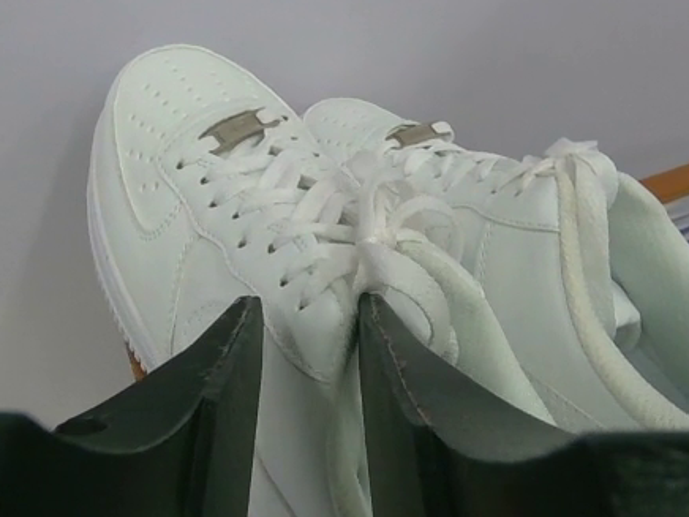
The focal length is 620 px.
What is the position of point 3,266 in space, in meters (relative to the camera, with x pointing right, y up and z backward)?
(-0.191, -0.005, -0.333)

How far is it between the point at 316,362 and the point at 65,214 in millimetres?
238

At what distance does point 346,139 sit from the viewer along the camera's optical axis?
281 mm

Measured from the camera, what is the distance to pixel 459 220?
200 mm

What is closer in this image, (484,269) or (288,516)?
(288,516)

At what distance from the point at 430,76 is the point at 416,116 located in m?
0.026

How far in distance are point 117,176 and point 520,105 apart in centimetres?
27.4

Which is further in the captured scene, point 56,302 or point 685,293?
point 56,302

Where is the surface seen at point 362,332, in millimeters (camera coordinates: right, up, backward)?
(4, -15, -129)

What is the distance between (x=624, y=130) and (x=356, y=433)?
0.400 meters

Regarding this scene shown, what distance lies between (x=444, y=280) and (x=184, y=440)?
0.085m

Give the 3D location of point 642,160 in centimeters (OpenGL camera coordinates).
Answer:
(23.4, 7.7, -49.6)

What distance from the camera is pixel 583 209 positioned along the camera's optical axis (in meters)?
0.181

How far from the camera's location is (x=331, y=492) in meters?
0.146

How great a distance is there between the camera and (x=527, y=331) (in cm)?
17.9

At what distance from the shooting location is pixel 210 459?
75 mm

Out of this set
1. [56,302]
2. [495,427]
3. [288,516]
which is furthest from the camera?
[56,302]

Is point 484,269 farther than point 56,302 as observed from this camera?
No

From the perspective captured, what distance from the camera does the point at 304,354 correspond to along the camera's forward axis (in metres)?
0.146

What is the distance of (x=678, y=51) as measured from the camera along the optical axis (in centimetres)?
42.8

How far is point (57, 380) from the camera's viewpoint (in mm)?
410

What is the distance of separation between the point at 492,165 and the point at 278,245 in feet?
0.291

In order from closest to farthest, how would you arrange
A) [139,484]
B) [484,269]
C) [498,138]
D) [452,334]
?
[139,484]
[452,334]
[484,269]
[498,138]
